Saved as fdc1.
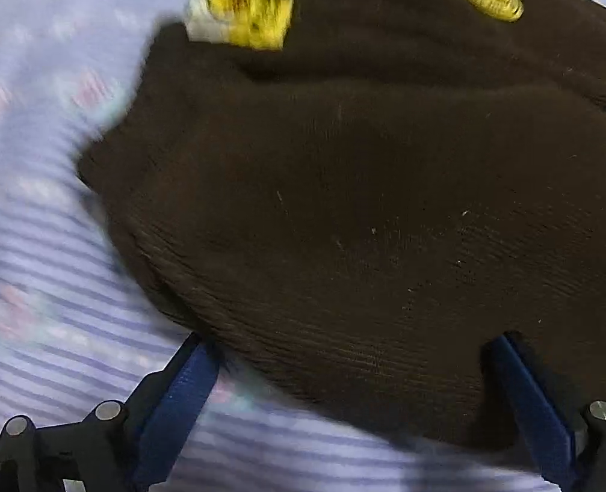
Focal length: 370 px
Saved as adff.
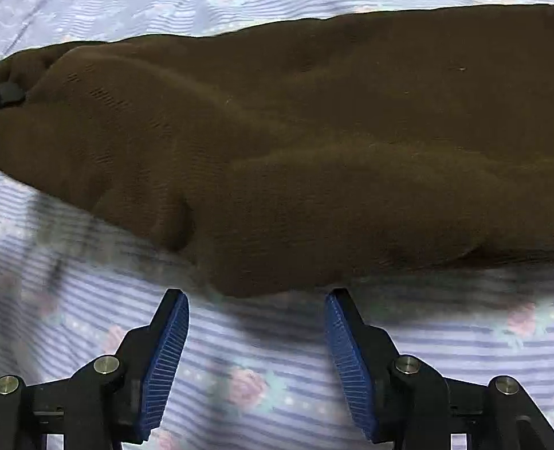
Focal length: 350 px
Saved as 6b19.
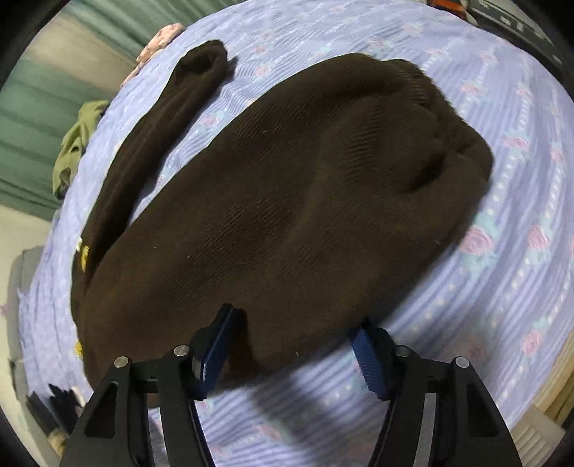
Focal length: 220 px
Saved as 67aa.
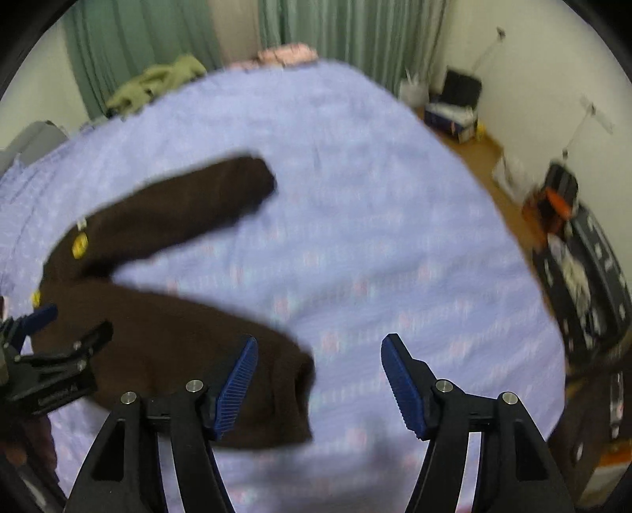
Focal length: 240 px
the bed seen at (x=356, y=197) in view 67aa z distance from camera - 0.36 m.
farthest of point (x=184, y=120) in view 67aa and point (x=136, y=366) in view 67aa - Point (x=184, y=120) in view 67aa.
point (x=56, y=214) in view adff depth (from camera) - 0.26 m.
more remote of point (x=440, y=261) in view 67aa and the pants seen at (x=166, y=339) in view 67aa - Point (x=440, y=261) in view 67aa.
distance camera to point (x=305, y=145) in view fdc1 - 0.10 m.
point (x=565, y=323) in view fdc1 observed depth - 0.09 m.
